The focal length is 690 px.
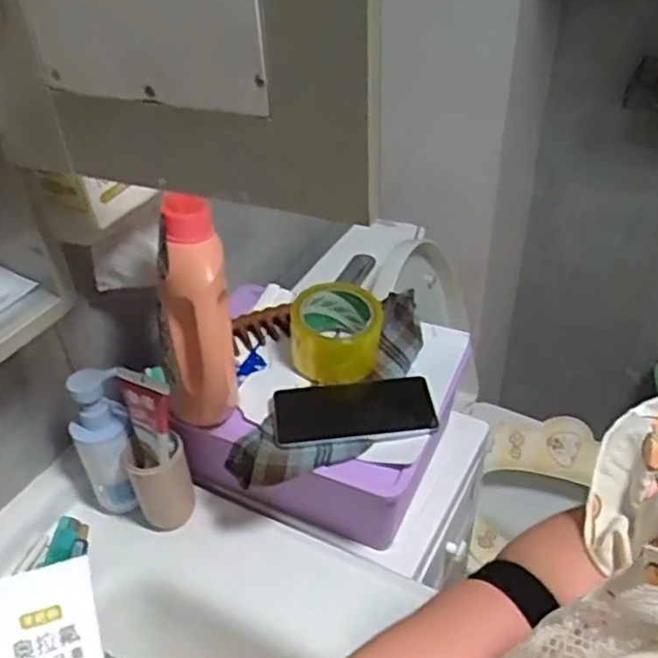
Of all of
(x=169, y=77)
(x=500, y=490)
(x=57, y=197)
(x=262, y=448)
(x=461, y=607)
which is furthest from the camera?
(x=500, y=490)

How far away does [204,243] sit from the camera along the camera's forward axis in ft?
2.074

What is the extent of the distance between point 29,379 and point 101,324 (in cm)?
10.5

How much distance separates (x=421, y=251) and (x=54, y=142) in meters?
0.755

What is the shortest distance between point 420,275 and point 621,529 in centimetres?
85.7

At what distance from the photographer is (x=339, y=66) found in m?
0.375

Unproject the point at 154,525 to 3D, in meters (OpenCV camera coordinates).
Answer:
(-0.187, 0.211, 0.740)

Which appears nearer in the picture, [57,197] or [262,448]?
[57,197]

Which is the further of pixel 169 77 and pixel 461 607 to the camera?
pixel 169 77

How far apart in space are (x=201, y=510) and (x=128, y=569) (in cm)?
9.5

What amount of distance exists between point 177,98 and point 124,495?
47.6 cm

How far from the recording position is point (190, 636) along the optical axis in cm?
68.1

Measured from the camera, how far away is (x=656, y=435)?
36.2 cm

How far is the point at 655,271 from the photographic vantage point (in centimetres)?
146.5

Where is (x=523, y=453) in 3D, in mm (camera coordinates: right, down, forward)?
(370, 236, 1305)

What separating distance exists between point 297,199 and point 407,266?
2.536ft

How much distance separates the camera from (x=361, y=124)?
1.177ft

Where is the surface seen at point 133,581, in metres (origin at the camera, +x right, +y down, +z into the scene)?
(-0.199, 0.258, 0.704)

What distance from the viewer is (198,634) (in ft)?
2.237

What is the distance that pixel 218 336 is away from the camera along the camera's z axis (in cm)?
63.6

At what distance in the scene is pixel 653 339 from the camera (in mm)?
1519

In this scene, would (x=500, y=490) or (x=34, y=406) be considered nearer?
(x=34, y=406)

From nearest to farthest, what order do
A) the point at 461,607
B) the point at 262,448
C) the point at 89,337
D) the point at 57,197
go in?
the point at 461,607, the point at 57,197, the point at 262,448, the point at 89,337
